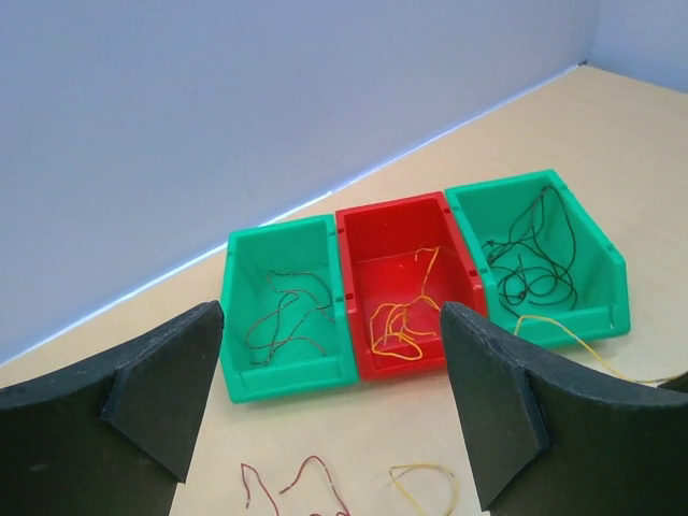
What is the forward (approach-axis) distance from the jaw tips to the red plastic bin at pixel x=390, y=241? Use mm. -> 245 mm
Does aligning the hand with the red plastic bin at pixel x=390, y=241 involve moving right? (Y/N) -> Y
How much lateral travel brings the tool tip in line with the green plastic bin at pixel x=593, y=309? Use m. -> right: 0.22 m
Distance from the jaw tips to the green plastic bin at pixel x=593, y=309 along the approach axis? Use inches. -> 5 in
